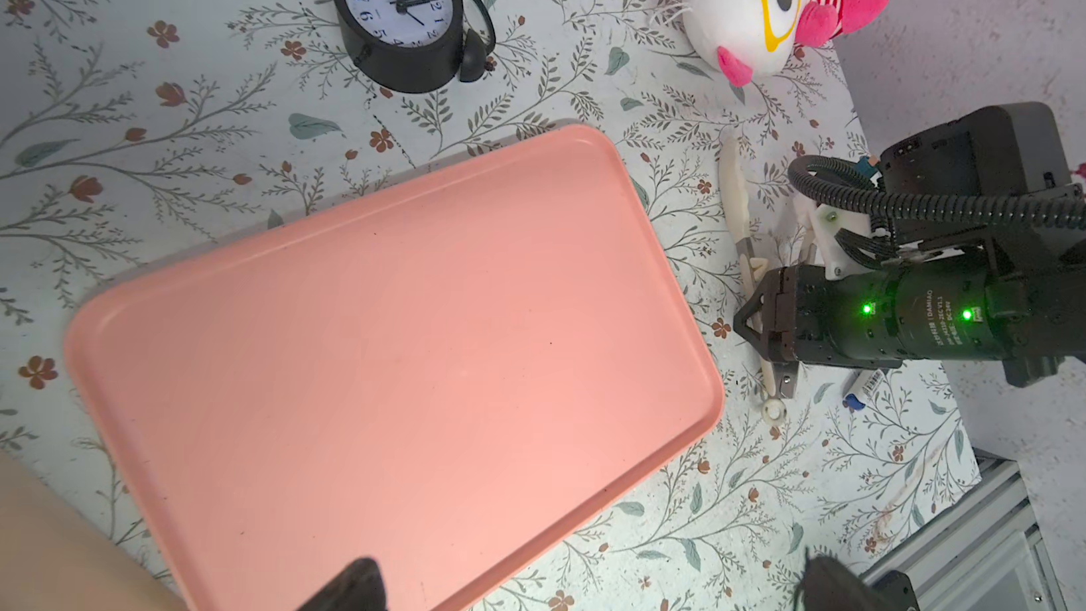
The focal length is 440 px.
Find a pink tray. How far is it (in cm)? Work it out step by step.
Position in the image: (387, 349)
Opposite edges: (320, 212), (494, 589)
Span in pixels = sqrt((494 - 320)^2 + (589 - 212)^2) = 415 px
True span ≈ 27.0 cm
Distance = focal length * true span / span in pixels = 440 * 27.0 / 415 = 28.6 cm
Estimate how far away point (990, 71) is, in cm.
44.0
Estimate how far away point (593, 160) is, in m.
0.383
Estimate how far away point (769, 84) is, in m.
0.464
